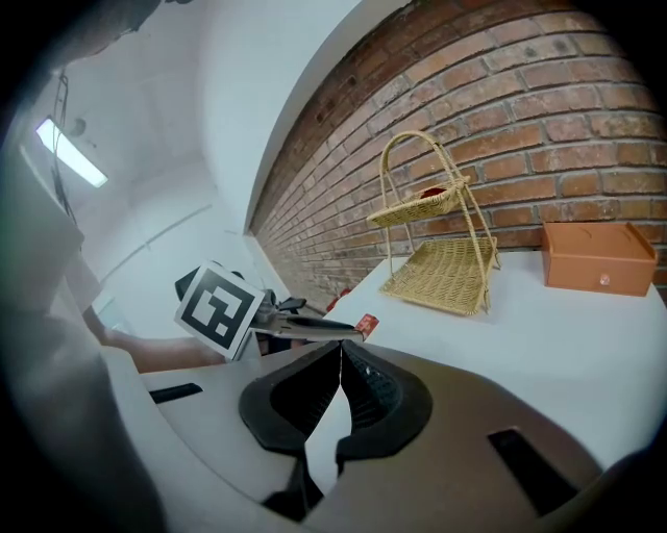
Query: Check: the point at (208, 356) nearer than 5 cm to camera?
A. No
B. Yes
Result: A.
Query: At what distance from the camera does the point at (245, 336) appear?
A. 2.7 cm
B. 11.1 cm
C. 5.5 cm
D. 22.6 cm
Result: B.
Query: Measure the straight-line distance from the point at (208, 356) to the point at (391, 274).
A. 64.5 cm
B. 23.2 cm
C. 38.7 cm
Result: C.
